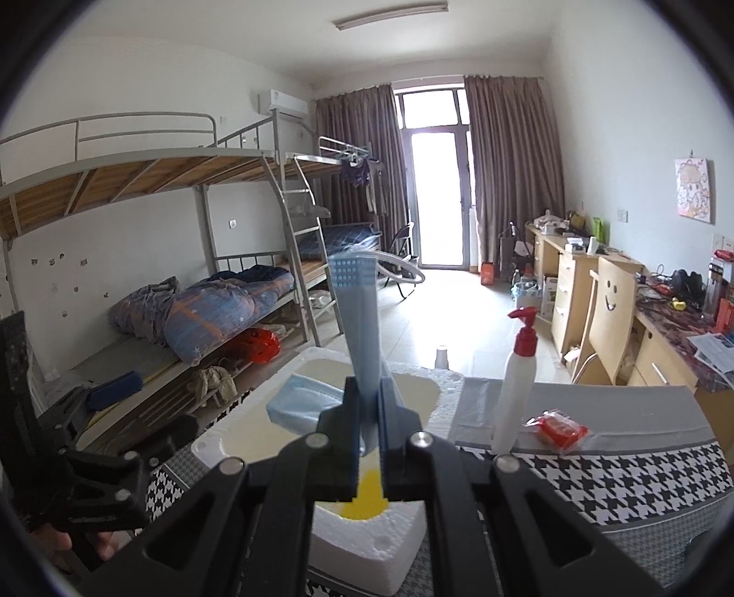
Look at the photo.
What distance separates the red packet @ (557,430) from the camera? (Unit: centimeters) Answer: Approx. 29.5cm
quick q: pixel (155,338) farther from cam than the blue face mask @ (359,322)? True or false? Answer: True
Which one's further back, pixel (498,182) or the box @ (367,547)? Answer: Pixel (498,182)
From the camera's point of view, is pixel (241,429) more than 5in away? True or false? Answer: True
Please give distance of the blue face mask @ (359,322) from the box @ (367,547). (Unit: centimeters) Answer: Approx. 11.4cm
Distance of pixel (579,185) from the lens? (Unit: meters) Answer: Approx. 2.074m
